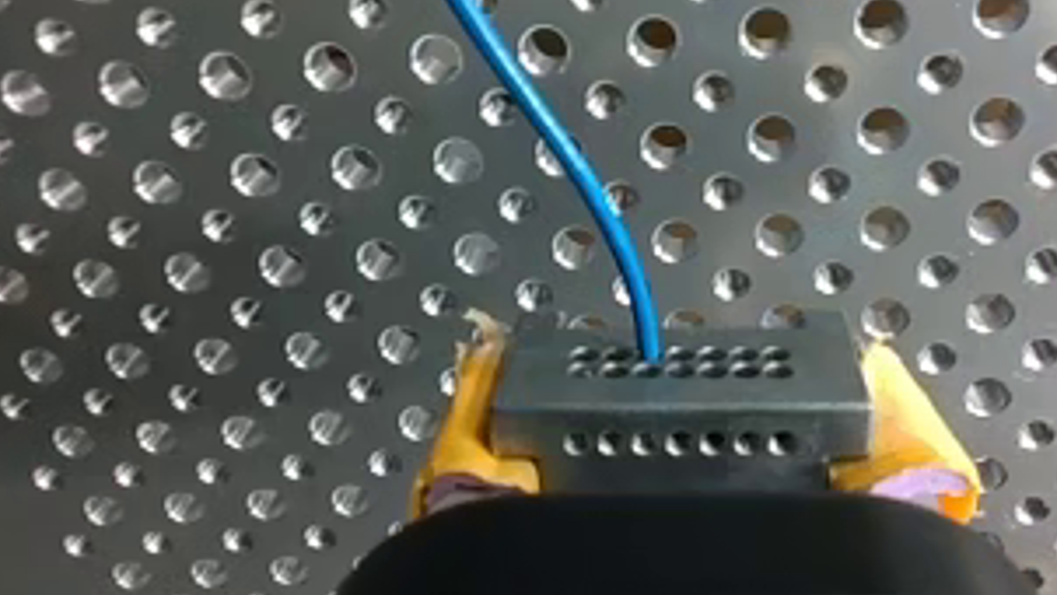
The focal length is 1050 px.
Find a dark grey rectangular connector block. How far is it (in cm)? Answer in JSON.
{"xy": [733, 418], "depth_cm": 12.2}
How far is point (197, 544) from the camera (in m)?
0.250
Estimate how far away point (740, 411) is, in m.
0.122
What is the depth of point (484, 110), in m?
0.197
